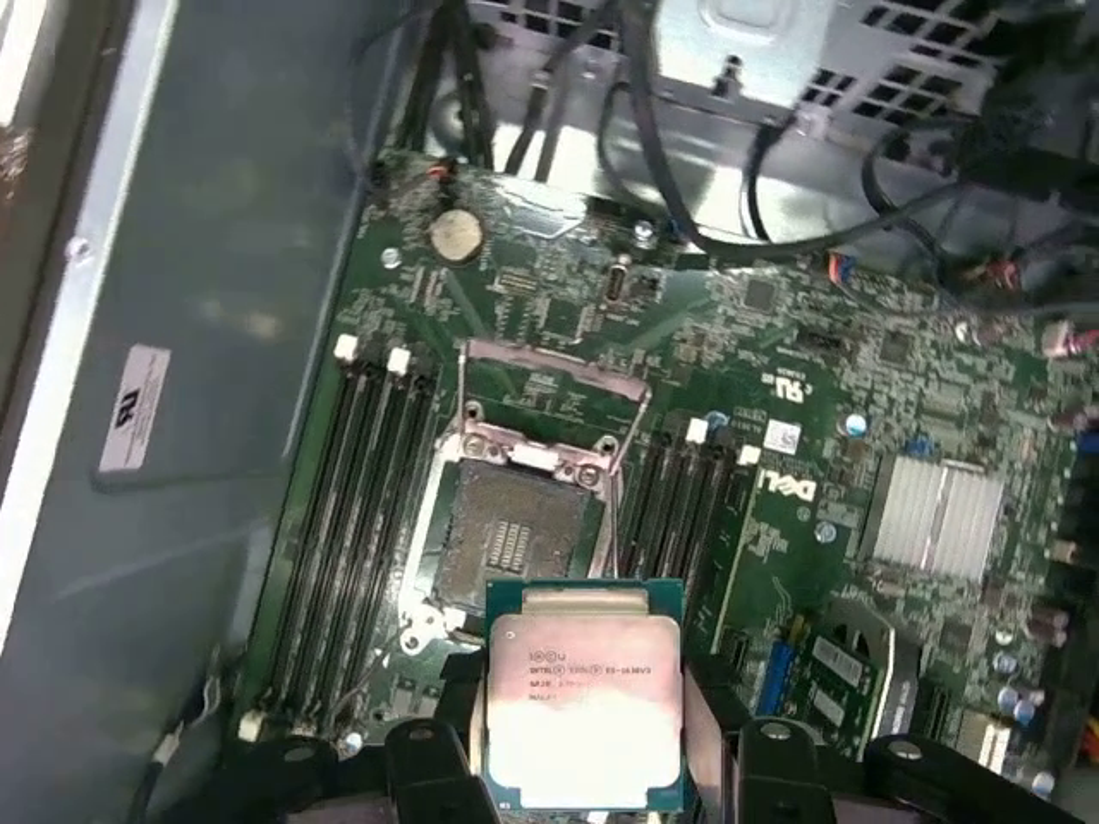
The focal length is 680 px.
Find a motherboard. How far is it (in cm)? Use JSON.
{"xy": [552, 399], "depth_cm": 27.2}
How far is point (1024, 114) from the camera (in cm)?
20.0
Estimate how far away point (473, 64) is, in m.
0.281
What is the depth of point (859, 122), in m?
0.283
